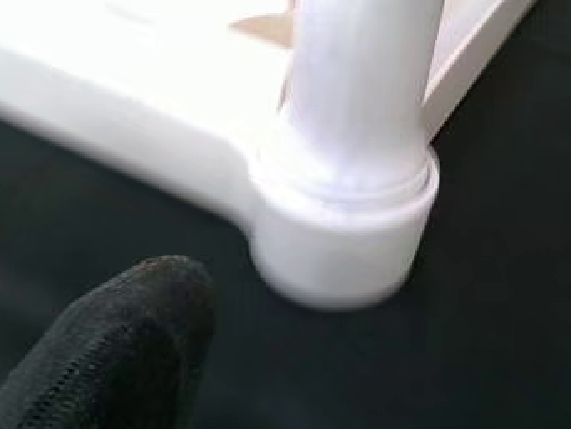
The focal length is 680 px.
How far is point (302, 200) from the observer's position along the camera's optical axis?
179mm

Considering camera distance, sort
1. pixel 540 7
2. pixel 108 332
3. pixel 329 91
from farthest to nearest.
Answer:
pixel 540 7 > pixel 329 91 > pixel 108 332

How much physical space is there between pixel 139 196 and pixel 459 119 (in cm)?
13.3

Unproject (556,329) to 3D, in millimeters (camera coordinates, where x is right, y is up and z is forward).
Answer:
(80, -34, 194)

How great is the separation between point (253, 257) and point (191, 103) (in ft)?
0.165

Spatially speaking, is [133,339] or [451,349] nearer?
[133,339]

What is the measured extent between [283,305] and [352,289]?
21 mm

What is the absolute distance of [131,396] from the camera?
7.5 cm

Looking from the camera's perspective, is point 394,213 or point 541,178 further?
point 541,178

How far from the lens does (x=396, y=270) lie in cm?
19.5

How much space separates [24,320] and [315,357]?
0.266 ft

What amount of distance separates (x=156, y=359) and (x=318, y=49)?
9.8 cm

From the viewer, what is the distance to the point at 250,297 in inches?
7.88

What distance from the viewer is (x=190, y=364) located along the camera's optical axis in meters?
0.087

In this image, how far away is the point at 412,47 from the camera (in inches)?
6.14

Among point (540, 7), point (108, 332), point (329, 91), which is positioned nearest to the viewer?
point (108, 332)

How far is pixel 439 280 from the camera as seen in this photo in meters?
0.208

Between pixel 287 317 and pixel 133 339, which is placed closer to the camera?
pixel 133 339

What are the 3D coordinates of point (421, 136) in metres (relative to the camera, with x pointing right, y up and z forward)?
(0.036, 0.021, 0.178)

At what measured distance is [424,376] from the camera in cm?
18.3

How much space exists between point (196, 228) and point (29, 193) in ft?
0.183

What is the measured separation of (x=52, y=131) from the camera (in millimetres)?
248

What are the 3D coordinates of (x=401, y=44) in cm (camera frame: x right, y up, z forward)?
(2.7, 3.9, 15.4)
